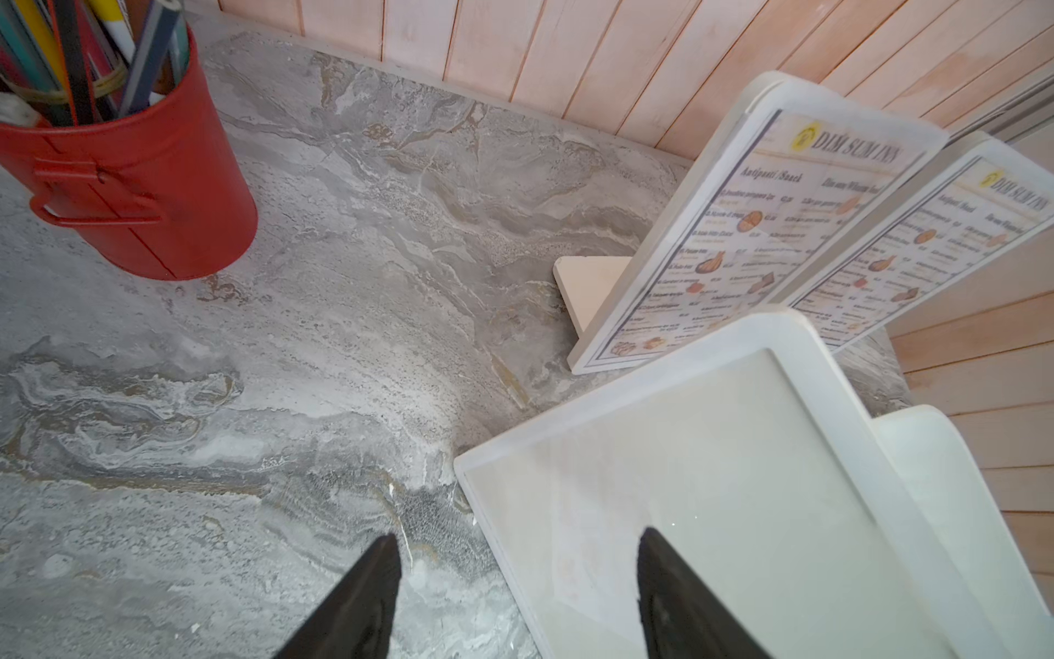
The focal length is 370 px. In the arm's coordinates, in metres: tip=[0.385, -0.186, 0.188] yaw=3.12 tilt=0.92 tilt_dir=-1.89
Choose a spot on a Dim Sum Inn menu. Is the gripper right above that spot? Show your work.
Dim Sum Inn menu: at (814, 158)
Going straight down, the gripper lands at: (424, 519)
Error right in the image ≈ 0.159 m
Error up in the image ≈ 0.165 m
Image right, in the arm's axes = (cos(yaw), sin(yaw)) = (cos(3.12), sin(3.12)) = (-1.000, 0.022)
Image up, in the arm's axes = (-sin(yaw), cos(yaw)) = (-0.022, -1.000)
Move = error right × image right + error up × image up = 0.159 × (-1.000, 0.022) + 0.165 × (-0.022, -1.000) = (-0.163, -0.162) m
Goal = tip + move = (0.385, -0.186) + (-0.163, -0.162) = (0.222, -0.348) m
Length of the move = √((-0.163)² + (-0.162)²) = 0.230 m
Lined up (within 0.02 m)? 0.230 ≥ 0.02, so no
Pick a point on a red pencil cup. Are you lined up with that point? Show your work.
Red pencil cup: at (140, 182)
Going straight down, the gripper lands at: (424, 519)
Error right in the image ≈ -0.155 m
Error up in the image ≈ 0.138 m
Image right, in the arm's axes = (cos(yaw), sin(yaw)) = (cos(3.12), sin(3.12)) = (-1.000, 0.022)
Image up, in the arm's axes = (-sin(yaw), cos(yaw)) = (-0.022, -1.000)
Move = error right × image right + error up × image up = -0.155 × (-1.000, 0.022) + 0.138 × (-0.022, -1.000) = (0.152, -0.141) m
Goal = tip + move = (0.385, -0.186) + (0.152, -0.141) = (0.537, -0.327) m
Length of the move = √(0.152² + (-0.141)²) = 0.207 m
Lined up (within 0.02 m)? 0.207 ≥ 0.02, so no
